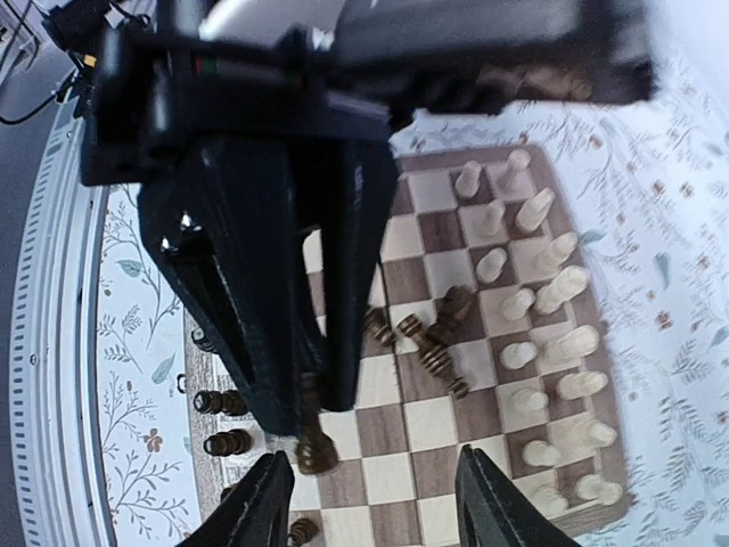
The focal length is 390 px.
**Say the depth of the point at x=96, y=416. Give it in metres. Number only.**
0.257

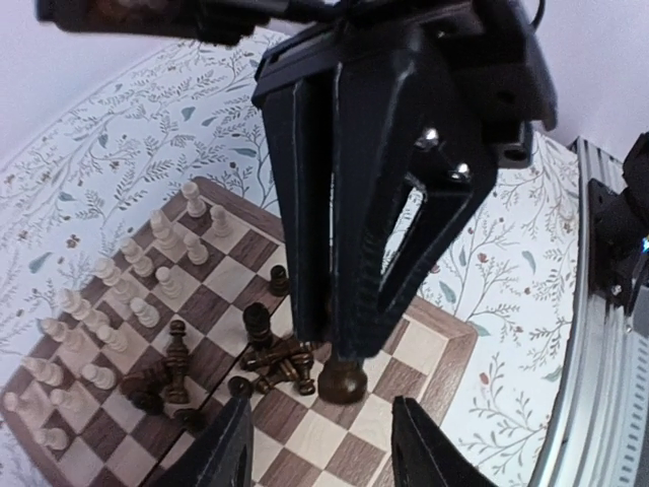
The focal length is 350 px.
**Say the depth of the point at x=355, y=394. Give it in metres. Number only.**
0.105

